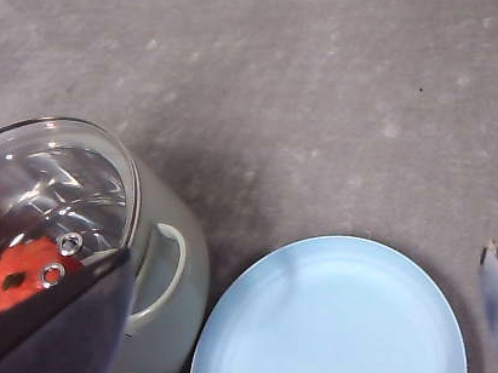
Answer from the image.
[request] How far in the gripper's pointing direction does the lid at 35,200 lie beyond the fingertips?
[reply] 0.313 metres
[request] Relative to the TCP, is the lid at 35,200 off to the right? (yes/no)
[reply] no
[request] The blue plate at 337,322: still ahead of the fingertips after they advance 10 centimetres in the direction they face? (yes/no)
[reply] yes
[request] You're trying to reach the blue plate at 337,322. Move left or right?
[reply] right
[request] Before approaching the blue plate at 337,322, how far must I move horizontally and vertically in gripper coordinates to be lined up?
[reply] 0.024 metres right, then 0.199 metres down
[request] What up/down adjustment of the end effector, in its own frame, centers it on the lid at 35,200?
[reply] 0.134 metres down
